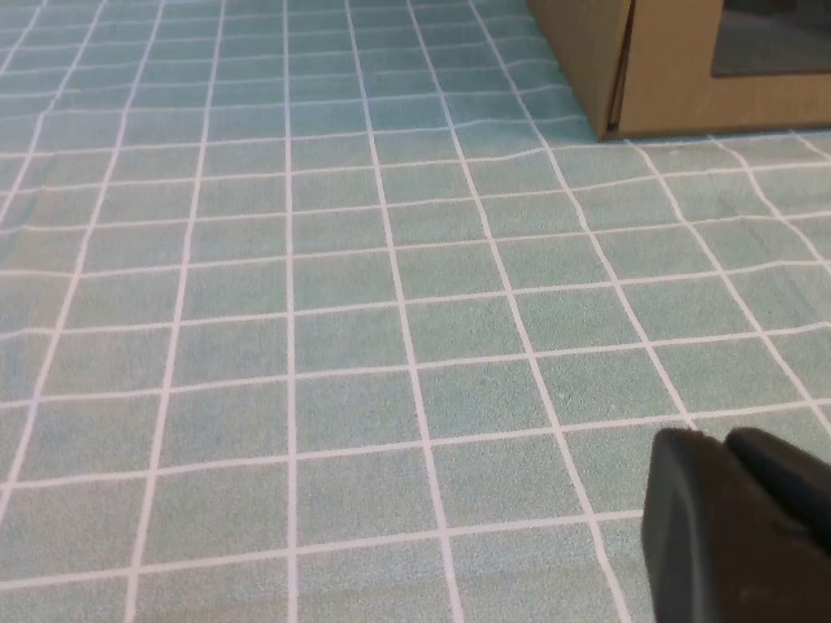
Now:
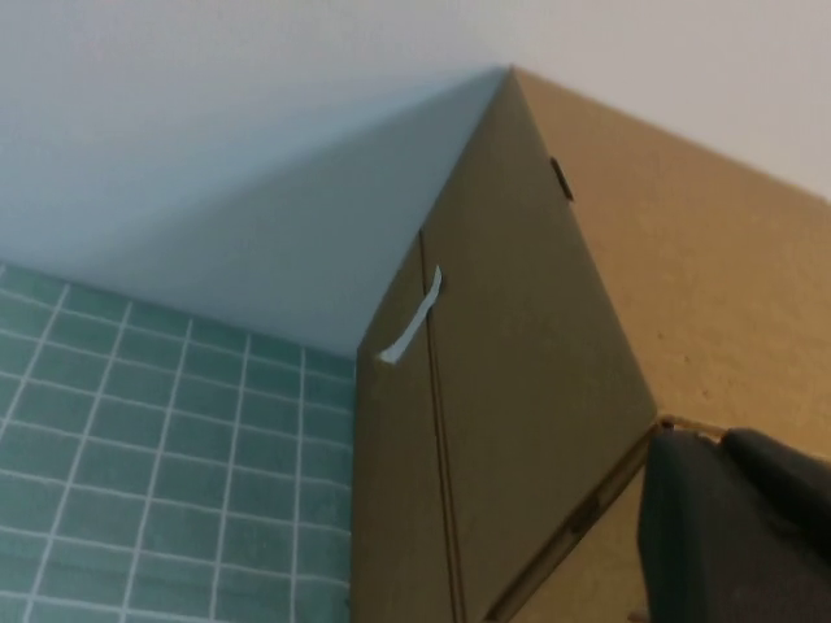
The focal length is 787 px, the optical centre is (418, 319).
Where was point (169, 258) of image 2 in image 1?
out of view
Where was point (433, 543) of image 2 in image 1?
out of view
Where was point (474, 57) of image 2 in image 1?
out of view
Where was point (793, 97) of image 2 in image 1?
out of view
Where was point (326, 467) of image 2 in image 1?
out of view
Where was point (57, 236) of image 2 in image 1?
out of view
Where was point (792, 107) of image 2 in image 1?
out of view
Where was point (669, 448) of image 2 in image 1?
on the gripper
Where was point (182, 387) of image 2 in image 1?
out of view
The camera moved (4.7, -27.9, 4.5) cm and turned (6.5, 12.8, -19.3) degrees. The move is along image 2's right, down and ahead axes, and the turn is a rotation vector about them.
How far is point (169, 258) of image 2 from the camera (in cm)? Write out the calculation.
Match in image 1: out of view, so can't triangulate
Depth ≈ 56.9 cm
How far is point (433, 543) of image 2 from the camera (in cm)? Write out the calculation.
Match in image 1: out of view, so can't triangulate
Depth ≈ 38.1 cm
